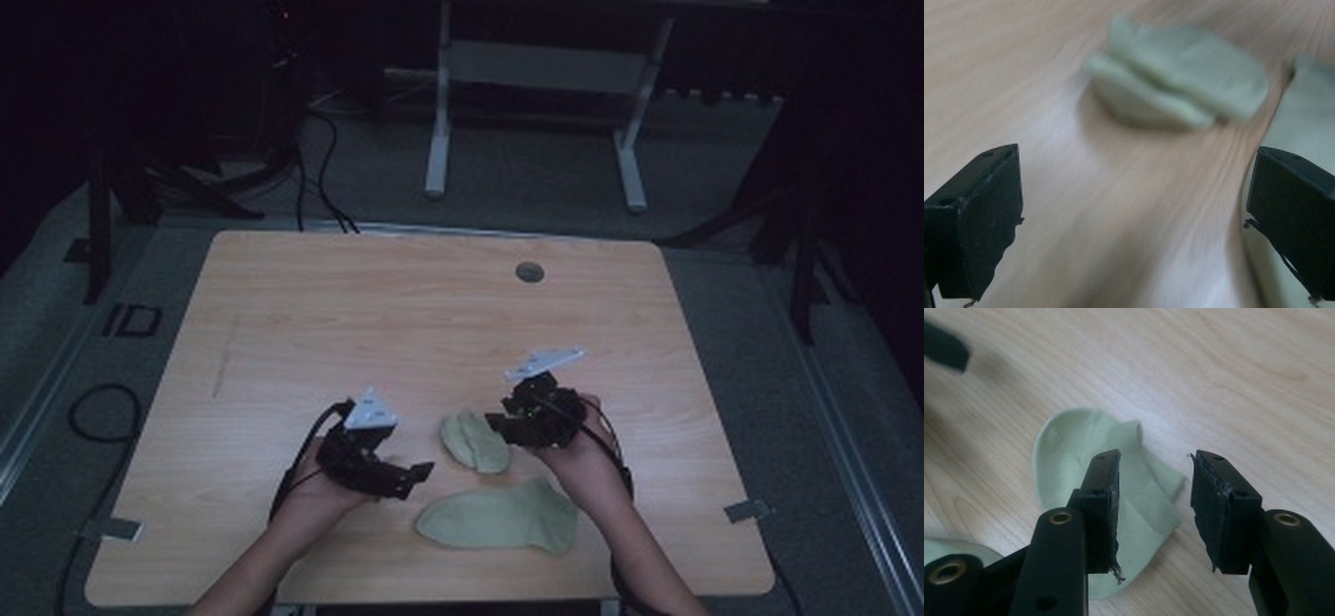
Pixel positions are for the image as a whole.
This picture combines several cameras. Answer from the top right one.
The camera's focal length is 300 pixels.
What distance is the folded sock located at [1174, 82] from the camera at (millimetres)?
178

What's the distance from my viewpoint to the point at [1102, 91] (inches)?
6.7

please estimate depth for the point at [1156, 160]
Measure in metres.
0.158

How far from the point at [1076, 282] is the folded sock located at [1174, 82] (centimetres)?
12.1

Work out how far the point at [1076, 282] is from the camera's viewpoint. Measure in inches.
4.8

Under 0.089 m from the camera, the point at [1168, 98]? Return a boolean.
False

